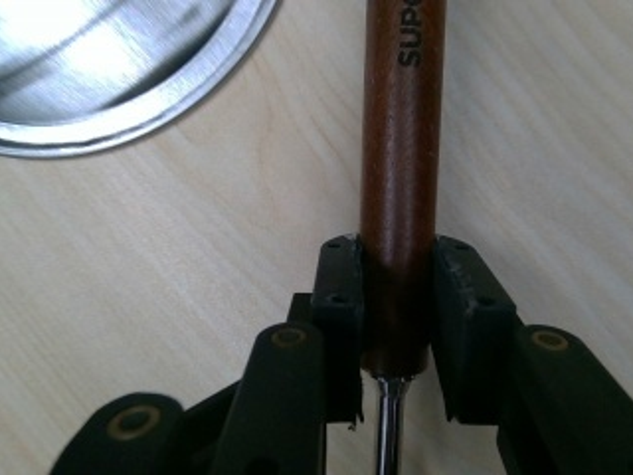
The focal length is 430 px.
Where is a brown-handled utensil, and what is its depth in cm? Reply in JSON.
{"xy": [402, 149], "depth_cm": 8.4}
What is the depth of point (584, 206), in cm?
12.0
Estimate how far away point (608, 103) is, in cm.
12.0
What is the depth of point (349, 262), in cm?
8.5
